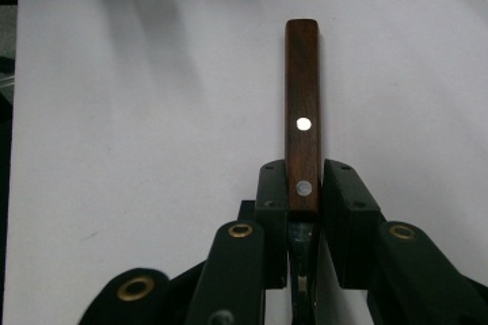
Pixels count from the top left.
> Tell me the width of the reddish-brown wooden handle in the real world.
1.1 cm
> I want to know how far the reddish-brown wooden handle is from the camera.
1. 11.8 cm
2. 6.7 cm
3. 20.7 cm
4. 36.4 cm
1
